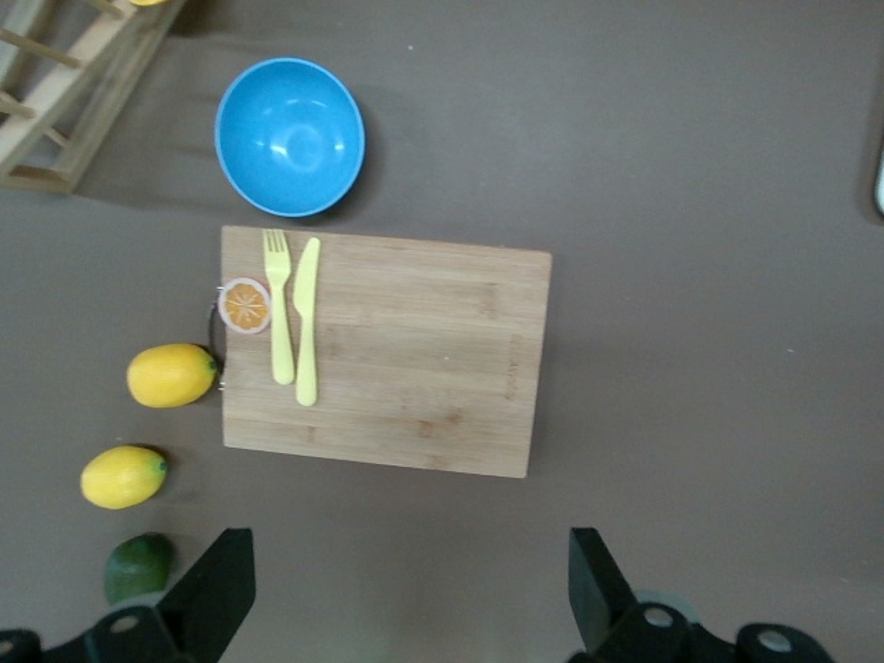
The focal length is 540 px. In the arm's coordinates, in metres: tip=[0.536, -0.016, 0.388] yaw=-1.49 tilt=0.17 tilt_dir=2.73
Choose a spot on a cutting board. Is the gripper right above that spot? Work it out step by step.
Cutting board: at (431, 325)
Spot straight below the gripper: (466, 309)
Offset right in the image ~ -0.035 m
Offset up in the image ~ -0.016 m
Image right, in the arm's axes = (cos(yaw), sin(yaw)) = (cos(-1.49), sin(-1.49)) = (0.081, -0.997)
Image up, in the arm's axes = (-sin(yaw), cos(yaw)) = (0.997, 0.081)
Move = offset right * image right + offset up * image up = -0.035 * (0.081, -0.997) + (-0.016) * (0.997, 0.081) = (-0.019, 0.034) m
Goal = tip + move = (0.536, -0.016) + (-0.019, 0.034) = (0.517, 0.018) m
Length of the move = sqrt((-0.019)**2 + 0.034**2) = 0.039 m
Lined up (within 0.02 m)? 0.039 >= 0.02, so no
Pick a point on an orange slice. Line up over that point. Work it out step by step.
Orange slice: at (243, 300)
Spot straight below the gripper: (466, 309)
Offset right in the image ~ -0.229 m
Offset up in the image ~ 0.012 m
Image right, in the arm's axes = (cos(yaw), sin(yaw)) = (cos(-1.49), sin(-1.49)) = (0.081, -0.997)
Image up, in the arm's axes = (-sin(yaw), cos(yaw)) = (0.997, 0.081)
Move = offset right * image right + offset up * image up = -0.229 * (0.081, -0.997) + 0.012 * (0.997, 0.081) = (-0.007, 0.229) m
Goal = tip + move = (0.536, -0.016) + (-0.007, 0.229) = (0.529, 0.213) m
Length of the move = sqrt((-0.007)**2 + 0.229**2) = 0.229 m
Lined up before the move (within 0.02 m)? 0.229 >= 0.02, so no
